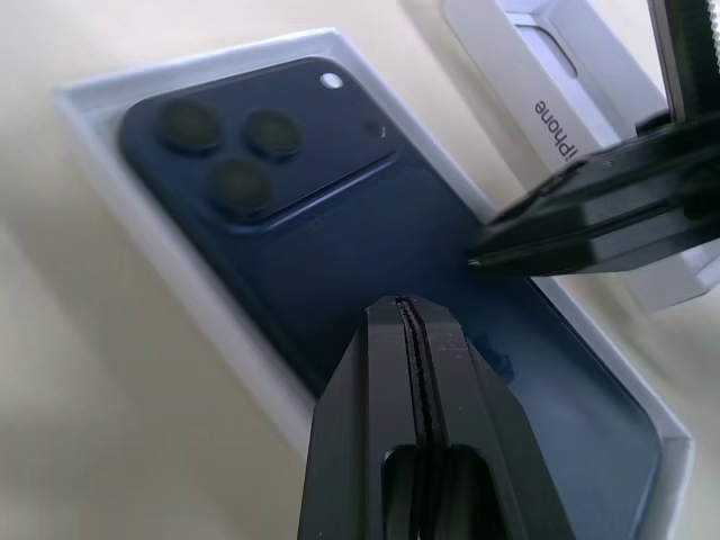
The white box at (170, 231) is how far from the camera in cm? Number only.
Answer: 9.8
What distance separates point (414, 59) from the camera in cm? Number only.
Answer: 19.0
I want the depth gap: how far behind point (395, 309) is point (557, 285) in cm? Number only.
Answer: 5.6
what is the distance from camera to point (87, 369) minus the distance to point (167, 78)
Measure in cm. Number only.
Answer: -2.3
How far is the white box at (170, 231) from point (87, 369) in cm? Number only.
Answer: 3.3
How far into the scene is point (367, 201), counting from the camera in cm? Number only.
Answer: 12.3
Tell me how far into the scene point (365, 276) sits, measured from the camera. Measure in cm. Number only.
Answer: 11.1
